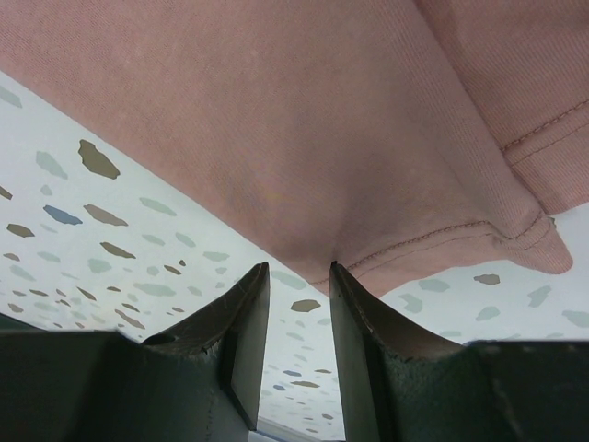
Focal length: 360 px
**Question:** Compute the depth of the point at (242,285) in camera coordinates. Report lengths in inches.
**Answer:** 4.5 inches

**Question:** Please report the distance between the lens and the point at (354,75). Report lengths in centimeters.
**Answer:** 9.8 centimeters

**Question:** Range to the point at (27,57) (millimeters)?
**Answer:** 109 millimeters

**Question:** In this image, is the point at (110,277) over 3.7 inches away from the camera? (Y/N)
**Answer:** Y

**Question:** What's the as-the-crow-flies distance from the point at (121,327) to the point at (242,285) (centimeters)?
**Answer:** 23.0 centimeters

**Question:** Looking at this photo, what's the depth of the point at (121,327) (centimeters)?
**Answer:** 29.3 centimeters

